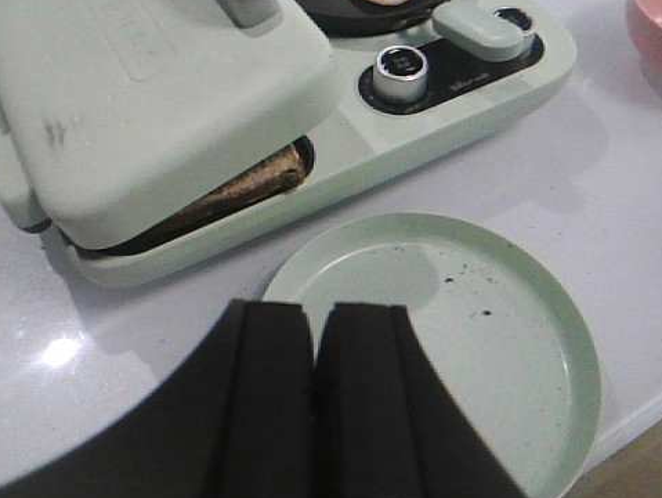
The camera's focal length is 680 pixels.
Query: How far is the spot at (126, 389) from where the picture was taken?
Result: 14.8 inches
Query: what is distance of the spot at (329, 255) to the camera
Result: 16.2 inches
Query: I want to know how far the spot at (166, 58) is from the camera.
Result: 13.5 inches
Query: Depth ordering question: the spot at (50, 140) in front of the spot at (232, 473) relative to the camera? Answer yes or no.
Result: no
Query: What is the distance between the camera and the spot at (418, 183)?
Result: 18.0 inches
Query: What is the direct line distance between the spot at (126, 389) and the spot at (418, 183)?
Result: 8.8 inches
Query: For the log: distance between the spot at (232, 473) and the spot at (166, 58)?
Result: 11.9 inches
Query: Let me know the depth of the spot at (369, 179).
Result: 16.3 inches
